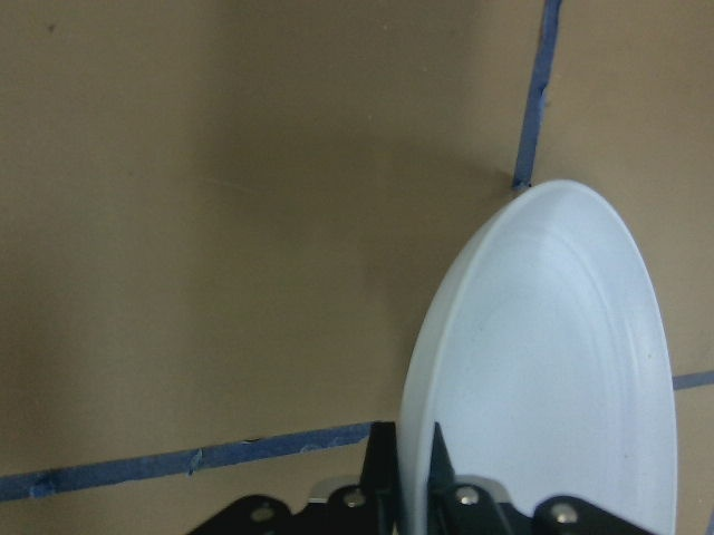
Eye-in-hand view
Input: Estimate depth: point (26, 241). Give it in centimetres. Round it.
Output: ~16 centimeters
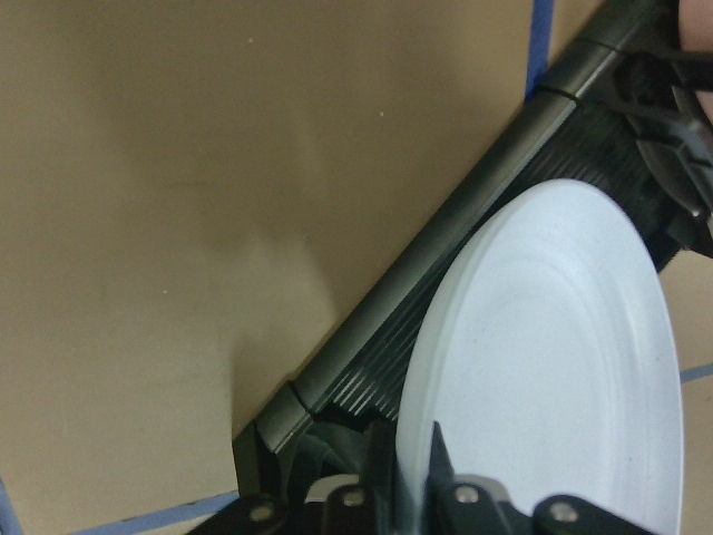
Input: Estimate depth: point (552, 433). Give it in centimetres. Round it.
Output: ~22 centimeters
